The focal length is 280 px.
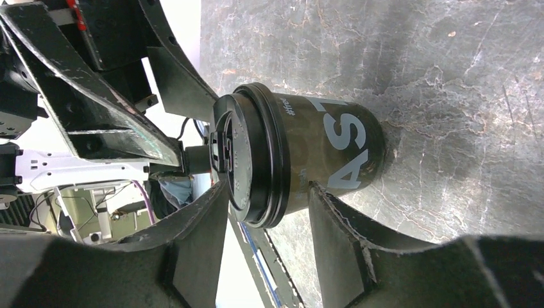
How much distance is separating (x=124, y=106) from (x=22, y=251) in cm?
16.1

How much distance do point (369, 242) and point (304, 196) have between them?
0.09 m

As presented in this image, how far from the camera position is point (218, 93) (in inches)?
22.78

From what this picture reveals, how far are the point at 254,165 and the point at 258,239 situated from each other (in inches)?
12.62

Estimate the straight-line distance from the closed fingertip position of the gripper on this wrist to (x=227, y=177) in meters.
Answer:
0.05

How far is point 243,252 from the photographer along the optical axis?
0.50 metres

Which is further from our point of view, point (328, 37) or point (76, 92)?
point (328, 37)

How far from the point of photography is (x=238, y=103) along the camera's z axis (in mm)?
156

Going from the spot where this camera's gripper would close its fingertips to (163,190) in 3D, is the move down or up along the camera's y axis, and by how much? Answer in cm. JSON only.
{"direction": "down", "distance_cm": 10.8}

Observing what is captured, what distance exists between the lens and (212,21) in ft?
1.86

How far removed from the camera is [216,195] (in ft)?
0.38

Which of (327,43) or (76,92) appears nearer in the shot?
(76,92)

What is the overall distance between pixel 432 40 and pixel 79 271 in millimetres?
184

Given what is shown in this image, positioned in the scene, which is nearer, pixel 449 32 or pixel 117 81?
pixel 449 32

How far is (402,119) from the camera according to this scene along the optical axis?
17.8cm

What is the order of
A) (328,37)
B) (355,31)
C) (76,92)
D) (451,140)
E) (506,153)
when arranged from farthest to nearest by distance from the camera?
(328,37) > (355,31) > (76,92) > (451,140) > (506,153)

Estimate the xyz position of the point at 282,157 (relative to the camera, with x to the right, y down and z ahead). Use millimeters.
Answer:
(6, 1, 143)

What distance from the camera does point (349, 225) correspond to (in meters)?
0.09

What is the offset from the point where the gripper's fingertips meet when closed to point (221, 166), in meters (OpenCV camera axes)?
(-0.033, -0.009, 0.043)

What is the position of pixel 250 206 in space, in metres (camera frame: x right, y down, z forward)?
(-0.011, 0.028, 0.153)

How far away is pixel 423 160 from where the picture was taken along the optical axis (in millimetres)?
167

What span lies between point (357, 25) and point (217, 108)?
121 mm

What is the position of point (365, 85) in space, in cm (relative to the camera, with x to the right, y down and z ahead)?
(7.0, -5.1, 20.4)

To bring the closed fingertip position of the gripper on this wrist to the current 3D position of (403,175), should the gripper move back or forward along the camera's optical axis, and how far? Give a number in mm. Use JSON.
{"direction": "forward", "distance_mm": 31}

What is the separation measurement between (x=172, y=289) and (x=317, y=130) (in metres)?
0.12

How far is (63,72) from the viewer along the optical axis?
6.28 inches

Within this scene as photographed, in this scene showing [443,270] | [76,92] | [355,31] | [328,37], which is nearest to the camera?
[443,270]
